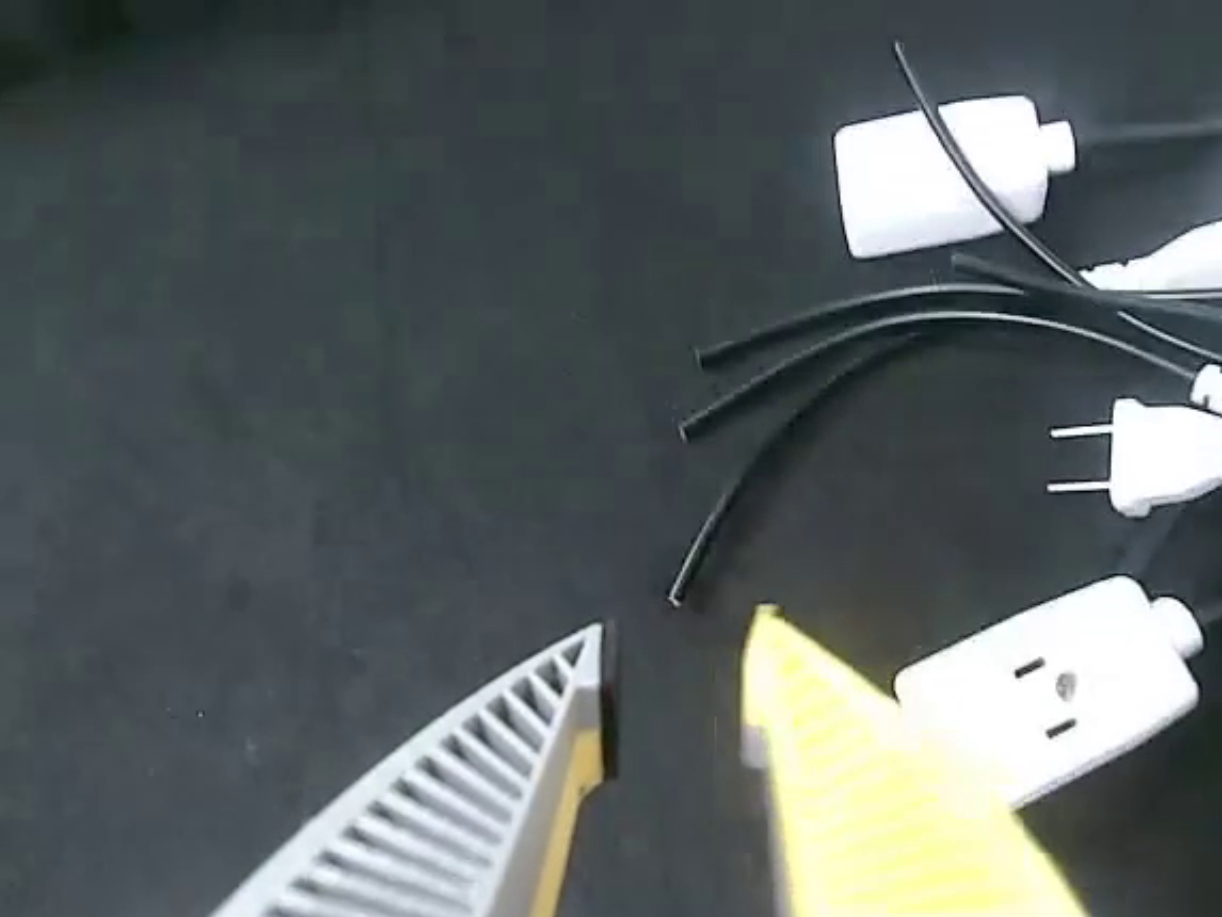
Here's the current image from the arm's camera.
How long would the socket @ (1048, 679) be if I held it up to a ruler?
0.046 m
